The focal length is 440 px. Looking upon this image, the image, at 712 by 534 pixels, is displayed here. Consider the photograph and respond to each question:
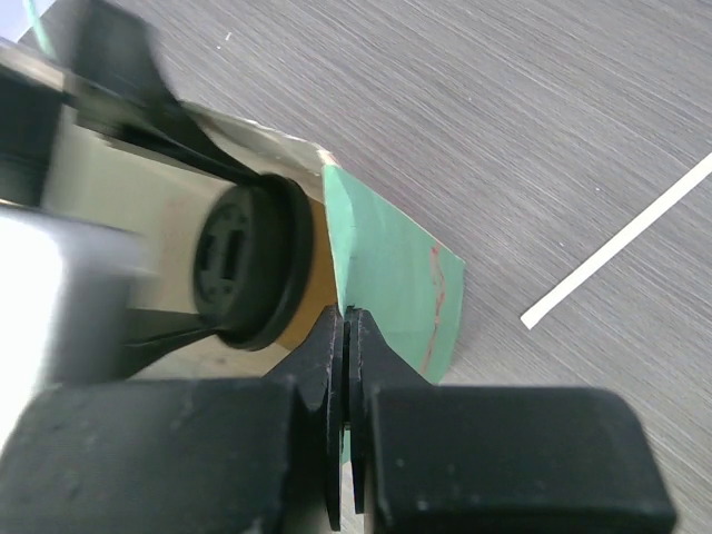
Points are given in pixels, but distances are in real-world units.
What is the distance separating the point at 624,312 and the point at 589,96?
21.3 cm

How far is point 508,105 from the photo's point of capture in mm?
438

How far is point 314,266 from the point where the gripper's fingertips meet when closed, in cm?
5.5

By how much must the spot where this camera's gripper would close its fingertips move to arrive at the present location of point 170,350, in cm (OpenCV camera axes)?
(-7.6, 1.8, 3.4)

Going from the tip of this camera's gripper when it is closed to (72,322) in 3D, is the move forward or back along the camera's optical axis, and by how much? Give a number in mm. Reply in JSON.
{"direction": "back", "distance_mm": 89}

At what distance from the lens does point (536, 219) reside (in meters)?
0.413

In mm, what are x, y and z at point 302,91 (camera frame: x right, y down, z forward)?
(-62, -194, 481)

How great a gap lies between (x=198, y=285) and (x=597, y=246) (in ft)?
1.153

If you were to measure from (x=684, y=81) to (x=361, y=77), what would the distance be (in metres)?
0.316

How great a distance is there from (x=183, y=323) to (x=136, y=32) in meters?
0.129

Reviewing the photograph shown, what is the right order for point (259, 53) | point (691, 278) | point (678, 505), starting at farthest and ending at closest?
point (259, 53), point (691, 278), point (678, 505)

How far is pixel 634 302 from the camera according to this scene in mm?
386

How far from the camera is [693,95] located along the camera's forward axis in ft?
1.341

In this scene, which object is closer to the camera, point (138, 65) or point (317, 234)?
point (138, 65)

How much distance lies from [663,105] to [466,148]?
188mm

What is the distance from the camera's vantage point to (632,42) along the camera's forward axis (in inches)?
16.83

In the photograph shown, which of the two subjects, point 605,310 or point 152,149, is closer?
point 152,149

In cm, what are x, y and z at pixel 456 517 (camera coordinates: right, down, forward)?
(0.7, 1.7, 2.9)

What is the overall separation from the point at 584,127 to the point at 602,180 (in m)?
0.057

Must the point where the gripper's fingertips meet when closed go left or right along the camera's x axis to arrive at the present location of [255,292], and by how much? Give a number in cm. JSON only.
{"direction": "left", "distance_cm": 4.2}

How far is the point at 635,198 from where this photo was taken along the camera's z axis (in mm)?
401

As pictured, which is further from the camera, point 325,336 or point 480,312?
point 480,312

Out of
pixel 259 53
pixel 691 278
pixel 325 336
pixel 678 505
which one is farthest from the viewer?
pixel 259 53

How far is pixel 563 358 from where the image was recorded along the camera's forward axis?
1.271 ft

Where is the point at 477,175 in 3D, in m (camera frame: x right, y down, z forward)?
(0.119, -0.090, 0.431)

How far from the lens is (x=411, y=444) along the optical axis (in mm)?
32

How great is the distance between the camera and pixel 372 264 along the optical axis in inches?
6.41
